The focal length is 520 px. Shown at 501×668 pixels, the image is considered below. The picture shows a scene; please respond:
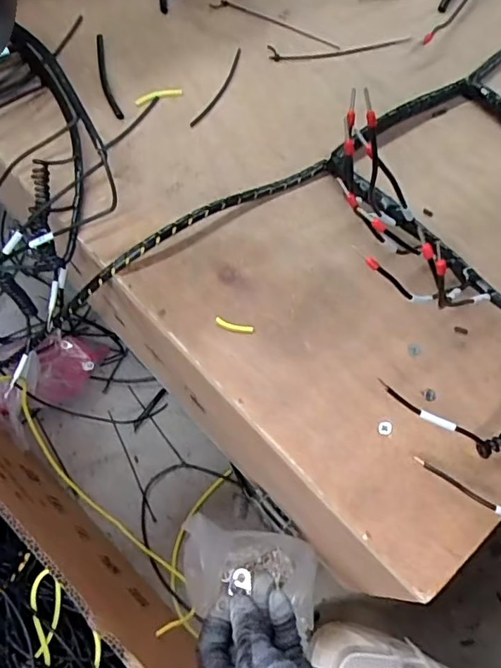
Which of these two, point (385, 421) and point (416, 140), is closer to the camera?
point (385, 421)

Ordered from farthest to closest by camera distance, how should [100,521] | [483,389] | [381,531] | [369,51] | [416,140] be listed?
[100,521] → [369,51] → [416,140] → [483,389] → [381,531]

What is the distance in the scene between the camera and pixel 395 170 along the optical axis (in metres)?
0.41

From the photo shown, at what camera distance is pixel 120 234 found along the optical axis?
1.274 feet

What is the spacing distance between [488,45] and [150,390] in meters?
0.51

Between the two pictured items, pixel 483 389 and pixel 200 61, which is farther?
pixel 200 61

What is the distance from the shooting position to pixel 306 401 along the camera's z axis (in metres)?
0.34

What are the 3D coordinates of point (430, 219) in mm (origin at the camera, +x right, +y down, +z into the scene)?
(134, -85, 391)

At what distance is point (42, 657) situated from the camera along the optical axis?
0.40 metres

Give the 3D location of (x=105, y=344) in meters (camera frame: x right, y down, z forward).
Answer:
(-0.189, 0.014, 0.674)

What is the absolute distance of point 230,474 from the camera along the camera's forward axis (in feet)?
1.99

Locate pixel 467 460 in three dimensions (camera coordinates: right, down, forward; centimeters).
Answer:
(13.1, 7.7, 31.7)

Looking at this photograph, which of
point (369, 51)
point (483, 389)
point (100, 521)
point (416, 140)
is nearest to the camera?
point (483, 389)

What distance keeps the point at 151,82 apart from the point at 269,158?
0.13 meters

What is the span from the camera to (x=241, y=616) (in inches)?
14.95

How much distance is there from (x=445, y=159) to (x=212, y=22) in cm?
25.1

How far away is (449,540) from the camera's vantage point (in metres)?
0.30

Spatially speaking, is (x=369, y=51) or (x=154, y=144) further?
(x=369, y=51)

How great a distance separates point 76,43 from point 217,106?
0.15 meters

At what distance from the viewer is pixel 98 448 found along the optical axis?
625 millimetres

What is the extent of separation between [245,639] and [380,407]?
186mm

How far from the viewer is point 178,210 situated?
396 millimetres

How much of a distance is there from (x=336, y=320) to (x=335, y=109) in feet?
0.63
